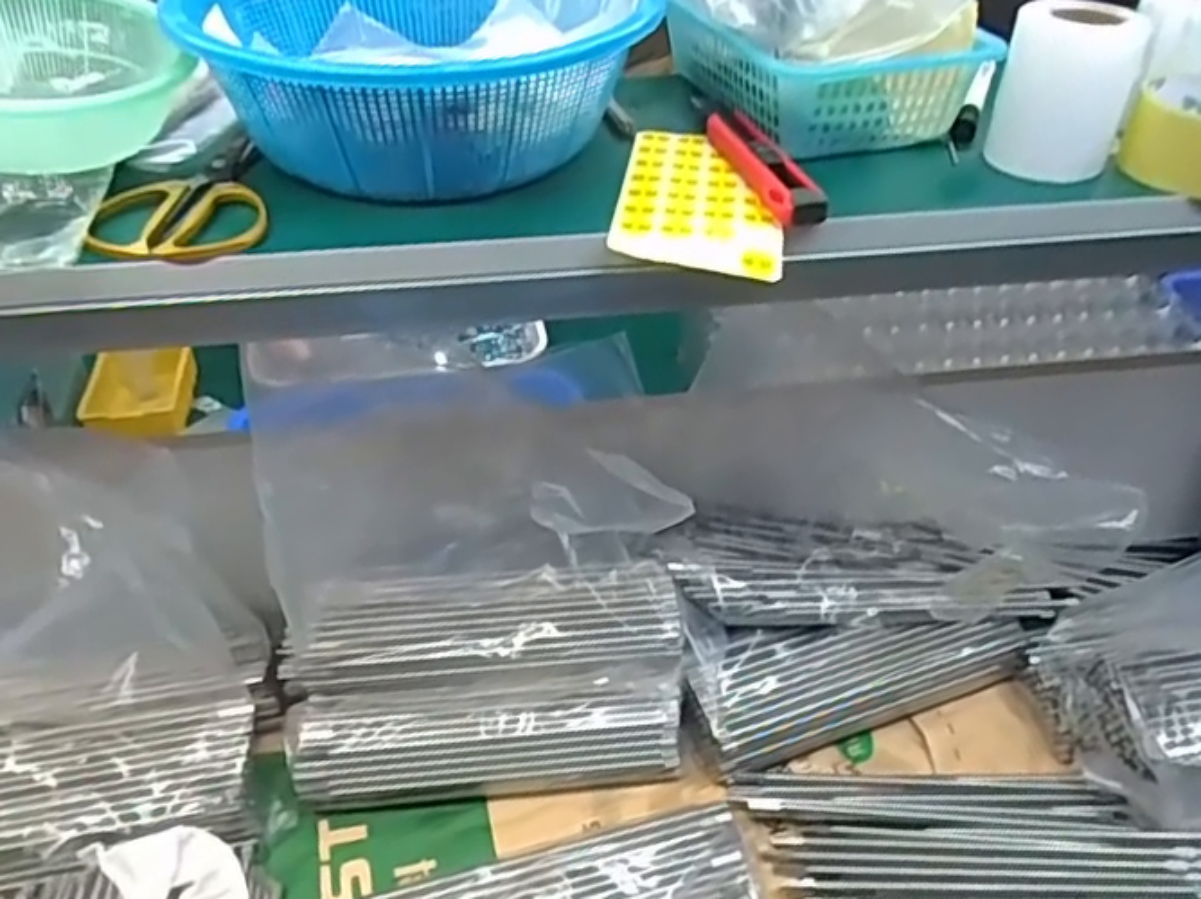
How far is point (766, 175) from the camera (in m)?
0.580
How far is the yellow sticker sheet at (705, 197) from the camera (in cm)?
58.1
